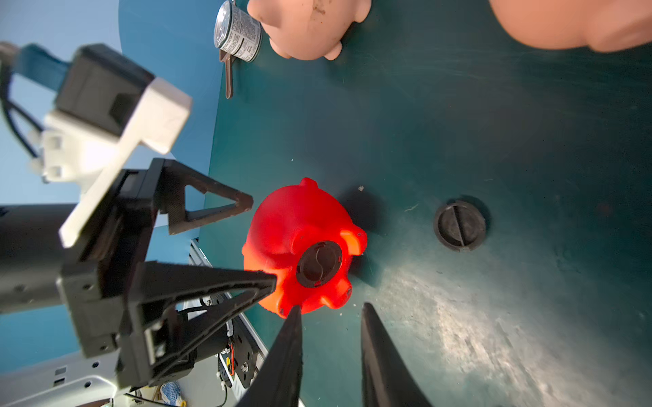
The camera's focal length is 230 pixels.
Relative to the camera, the black plug at (319, 264) sits at a depth of 19.0 centimetres.
The range from the camera to the surface at (53, 277) is 12.4 centimetres.
The surface at (329, 175) has a depth from the camera of 28.1 centimetres.
Along the camera's viewing axis, the surface at (287, 340) is 8.0 centimetres out.
The surface at (242, 143) and the black plug at (319, 264) are 34.5 centimetres apart.
